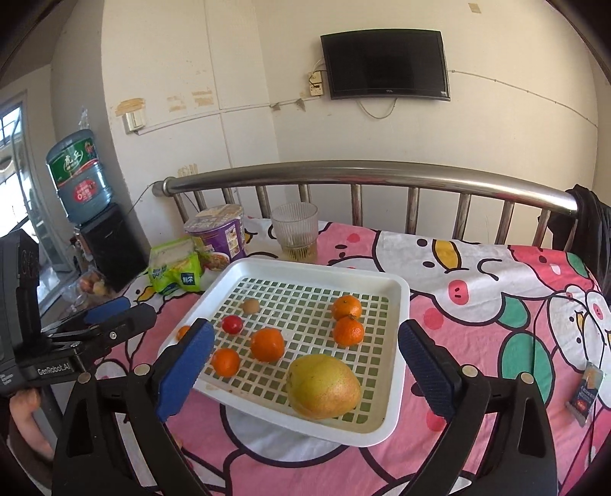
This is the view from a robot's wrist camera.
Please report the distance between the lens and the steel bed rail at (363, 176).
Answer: Around 52.1 cm.
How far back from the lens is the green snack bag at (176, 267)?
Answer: Around 40.6 cm.
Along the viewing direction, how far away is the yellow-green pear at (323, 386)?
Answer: Around 18.0 cm.
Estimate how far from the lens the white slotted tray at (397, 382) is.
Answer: Around 20.9 cm.
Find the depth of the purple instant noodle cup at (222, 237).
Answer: Around 43.3 cm.
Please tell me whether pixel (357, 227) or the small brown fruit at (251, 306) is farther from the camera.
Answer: Pixel (357, 227).
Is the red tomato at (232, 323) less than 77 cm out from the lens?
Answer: Yep.
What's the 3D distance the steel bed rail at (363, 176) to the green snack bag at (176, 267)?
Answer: Around 45.5 cm.
